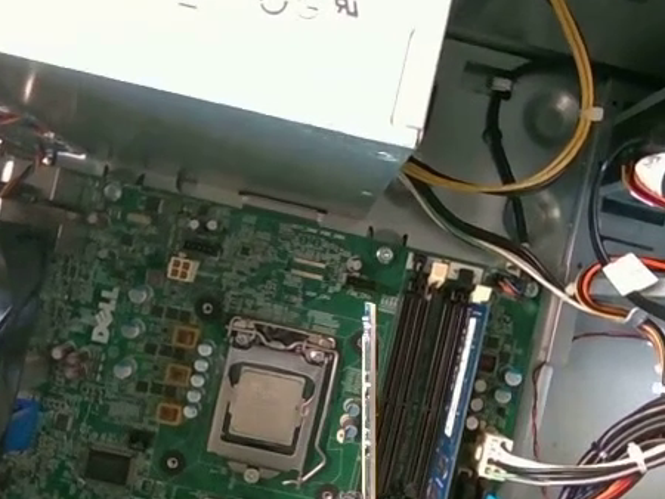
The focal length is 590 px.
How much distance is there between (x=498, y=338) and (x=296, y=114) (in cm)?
18.3

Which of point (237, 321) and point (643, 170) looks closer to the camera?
point (643, 170)

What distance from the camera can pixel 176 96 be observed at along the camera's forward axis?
0.143 m

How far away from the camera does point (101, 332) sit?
274 mm

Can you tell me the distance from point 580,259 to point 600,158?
51 millimetres

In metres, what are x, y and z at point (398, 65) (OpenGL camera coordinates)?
(0.016, 0.044, -0.142)

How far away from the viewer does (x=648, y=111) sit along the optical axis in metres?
0.263

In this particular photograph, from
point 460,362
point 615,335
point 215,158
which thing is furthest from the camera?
point 615,335

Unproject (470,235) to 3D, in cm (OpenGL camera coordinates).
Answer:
(6.6, 0.6, -28.2)

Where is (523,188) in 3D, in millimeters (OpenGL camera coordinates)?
(79, 25, -244)

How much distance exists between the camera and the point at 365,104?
5.56 inches

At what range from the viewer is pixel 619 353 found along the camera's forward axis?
0.296 metres

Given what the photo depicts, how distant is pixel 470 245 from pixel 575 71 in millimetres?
104

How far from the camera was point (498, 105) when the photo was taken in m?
0.297

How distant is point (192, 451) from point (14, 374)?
0.090 metres

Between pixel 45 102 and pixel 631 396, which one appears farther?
pixel 631 396

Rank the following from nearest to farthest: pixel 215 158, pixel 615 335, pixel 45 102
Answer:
pixel 45 102 → pixel 215 158 → pixel 615 335

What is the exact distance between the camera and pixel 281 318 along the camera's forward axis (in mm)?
278

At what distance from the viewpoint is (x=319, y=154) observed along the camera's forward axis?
0.170 m

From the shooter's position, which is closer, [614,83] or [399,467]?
[399,467]

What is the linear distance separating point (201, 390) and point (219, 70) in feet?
0.573

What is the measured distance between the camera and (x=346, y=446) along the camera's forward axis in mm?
275

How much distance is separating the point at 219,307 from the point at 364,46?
6.52 inches
